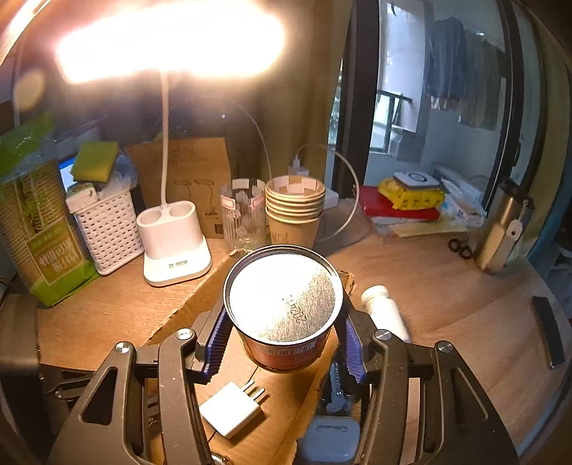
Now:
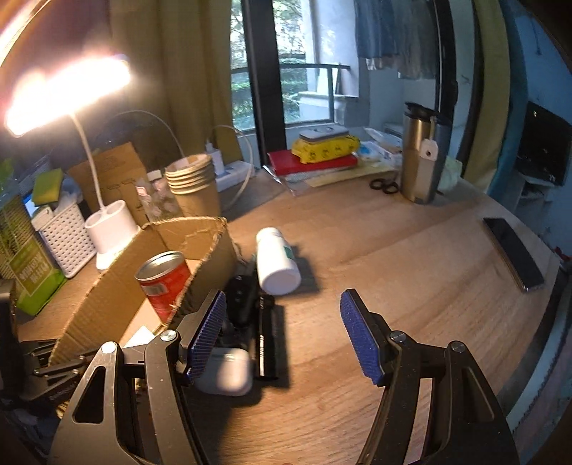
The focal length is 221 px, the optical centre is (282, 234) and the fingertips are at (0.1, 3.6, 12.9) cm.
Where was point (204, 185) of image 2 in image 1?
[312, 219]
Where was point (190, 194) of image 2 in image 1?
[292, 225]
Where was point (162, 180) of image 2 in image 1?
[257, 196]
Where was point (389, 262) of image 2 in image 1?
[466, 333]
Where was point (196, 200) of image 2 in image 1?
[296, 233]
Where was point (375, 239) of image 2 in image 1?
[455, 308]
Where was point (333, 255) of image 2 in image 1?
[424, 321]
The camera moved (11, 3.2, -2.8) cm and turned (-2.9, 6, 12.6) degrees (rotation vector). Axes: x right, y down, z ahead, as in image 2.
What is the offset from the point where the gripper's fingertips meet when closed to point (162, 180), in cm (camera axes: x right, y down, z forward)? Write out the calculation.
Same point in image 1: (257, 196)
Lens distortion: too large to triangulate
Depth by eye ≈ 28.5 cm
Right of the camera ≈ -17.7 cm
Down from the camera ≈ -7.9 cm
Offset = (right, down, depth) - fingertips = (-17.7, -7.9, 28.5) - (0.1, 3.6, 12.9) = (-17.8, -11.5, 15.6) cm
If I closed now, would that point be between the fingertips? no
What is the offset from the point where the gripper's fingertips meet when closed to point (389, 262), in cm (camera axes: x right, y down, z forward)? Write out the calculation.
Same point in image 1: (466, 333)
Lens distortion: too large to triangulate
Depth by eye ≈ 25.2 cm
Right of the camera ≈ 13.4 cm
Down from the camera ≈ 3.5 cm
Offset = (right, down, depth) - fingertips = (13.4, 3.5, 25.2) - (0.1, 3.6, 12.9) = (13.3, -0.1, 12.3) cm
If I closed now, would that point be between the fingertips? no
